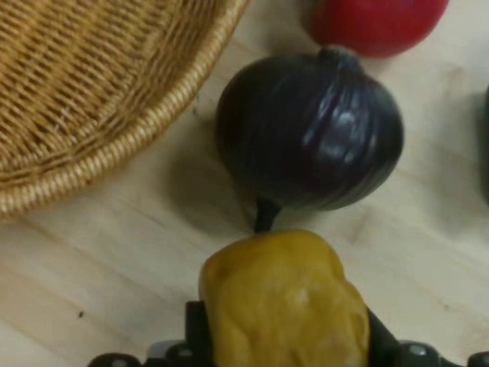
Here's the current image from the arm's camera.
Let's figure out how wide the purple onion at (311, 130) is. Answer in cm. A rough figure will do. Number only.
8
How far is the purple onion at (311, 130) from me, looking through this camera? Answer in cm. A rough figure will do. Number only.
22
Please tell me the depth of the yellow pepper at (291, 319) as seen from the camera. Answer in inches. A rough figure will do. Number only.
6
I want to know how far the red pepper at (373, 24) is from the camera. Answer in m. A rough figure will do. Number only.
0.27
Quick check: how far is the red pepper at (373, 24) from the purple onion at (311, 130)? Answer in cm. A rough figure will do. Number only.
9
